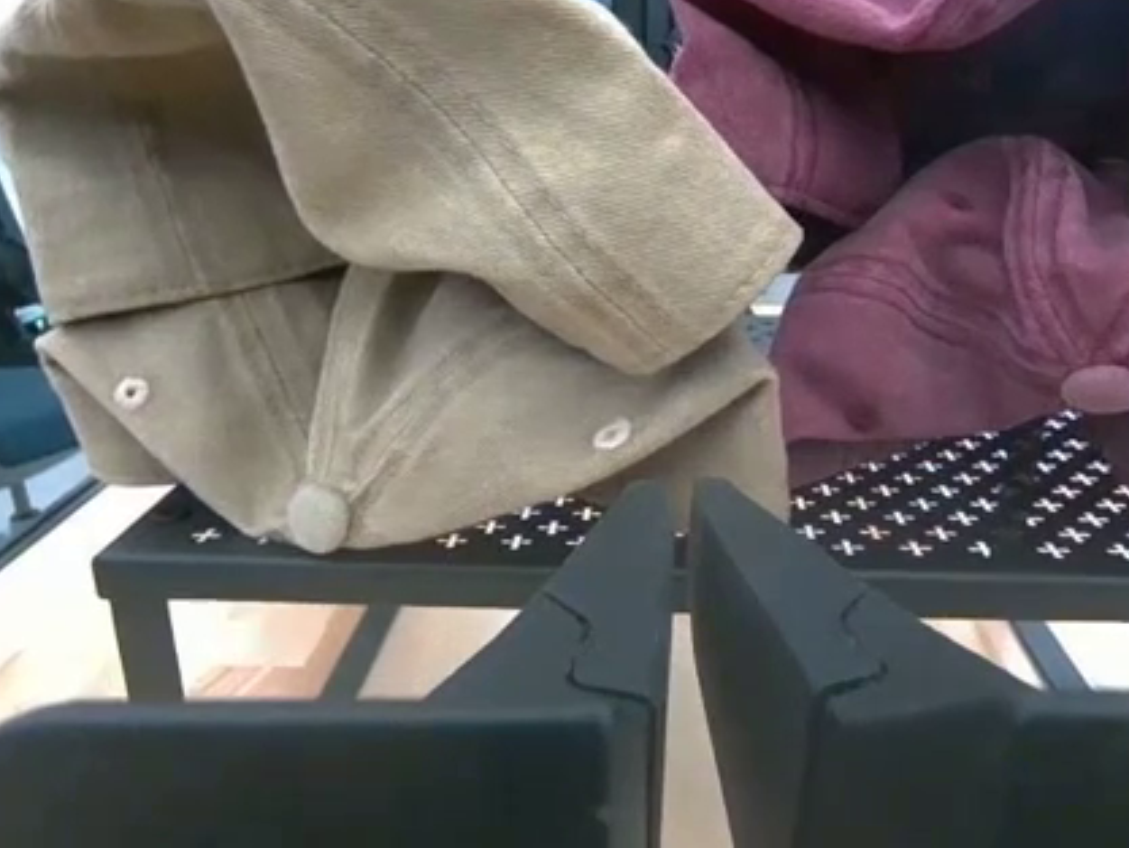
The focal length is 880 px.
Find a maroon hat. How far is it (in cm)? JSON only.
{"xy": [1108, 88], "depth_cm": 26.4}
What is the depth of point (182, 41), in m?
0.207
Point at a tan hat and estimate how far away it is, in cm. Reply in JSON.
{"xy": [410, 242], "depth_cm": 18.8}
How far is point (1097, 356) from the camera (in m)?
0.227
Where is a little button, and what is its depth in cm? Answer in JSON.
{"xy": [1103, 388], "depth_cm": 23.0}
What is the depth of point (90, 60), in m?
0.213
